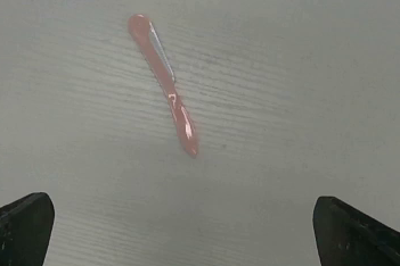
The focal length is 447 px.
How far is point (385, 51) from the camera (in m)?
0.314
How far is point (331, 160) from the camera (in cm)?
31.5
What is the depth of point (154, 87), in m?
0.308
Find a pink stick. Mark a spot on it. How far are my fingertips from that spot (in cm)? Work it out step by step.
Where the fingertips would meet: at (182, 203), depth ≈ 14.9 cm
Pink stick: at (165, 84), depth ≈ 30.8 cm
Ahead = object depth - fingertip depth = 30.8 - 14.9 = 15.9 cm
Right of the fingertips ≈ -1.8 cm
Down from the fingertips ≈ -6.4 cm
Total distance = √(ahead² + right² + down²) = √(15.9² + (-1.8)² + (-6.4)²) = 17.2 cm
